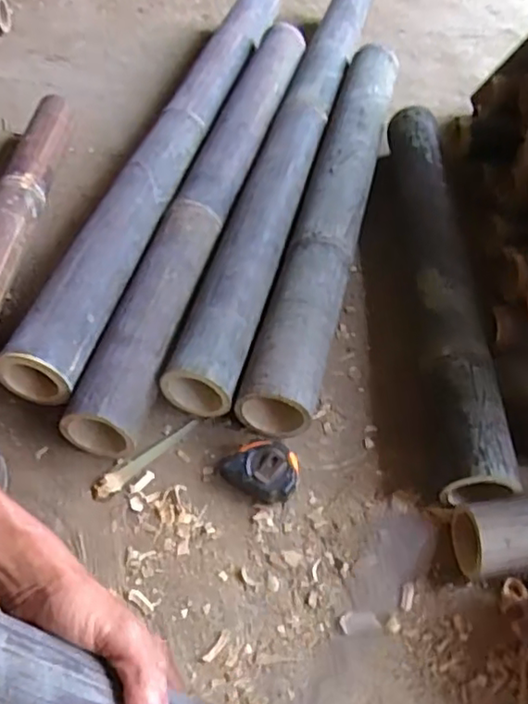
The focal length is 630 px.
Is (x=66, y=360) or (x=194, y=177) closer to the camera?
(x=66, y=360)

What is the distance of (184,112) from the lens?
0.91 m

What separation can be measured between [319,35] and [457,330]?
574 millimetres

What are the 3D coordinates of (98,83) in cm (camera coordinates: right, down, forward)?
(-27.5, -44.3, 111.6)

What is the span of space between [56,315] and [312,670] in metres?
0.43

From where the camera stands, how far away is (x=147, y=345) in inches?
26.52

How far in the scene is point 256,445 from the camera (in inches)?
25.32

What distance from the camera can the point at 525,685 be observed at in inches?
20.27

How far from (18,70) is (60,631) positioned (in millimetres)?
1068

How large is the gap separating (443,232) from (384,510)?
360mm

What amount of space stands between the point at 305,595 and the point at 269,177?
53.3 centimetres

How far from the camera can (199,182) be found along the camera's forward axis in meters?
0.82

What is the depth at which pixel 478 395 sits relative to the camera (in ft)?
2.04

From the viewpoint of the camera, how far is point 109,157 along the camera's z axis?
3.287ft

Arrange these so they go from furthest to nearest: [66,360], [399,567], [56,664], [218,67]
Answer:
[218,67] → [66,360] → [399,567] → [56,664]

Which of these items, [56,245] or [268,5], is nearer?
[56,245]

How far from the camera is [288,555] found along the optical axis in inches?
23.63

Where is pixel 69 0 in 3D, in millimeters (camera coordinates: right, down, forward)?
(-382, -685, 1331)

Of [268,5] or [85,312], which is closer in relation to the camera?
[85,312]

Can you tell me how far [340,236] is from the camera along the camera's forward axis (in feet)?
2.52

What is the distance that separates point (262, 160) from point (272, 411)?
0.38 meters

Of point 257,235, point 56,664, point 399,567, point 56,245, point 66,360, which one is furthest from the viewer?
point 56,245

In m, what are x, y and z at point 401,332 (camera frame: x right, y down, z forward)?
(0.162, -0.020, 0.739)
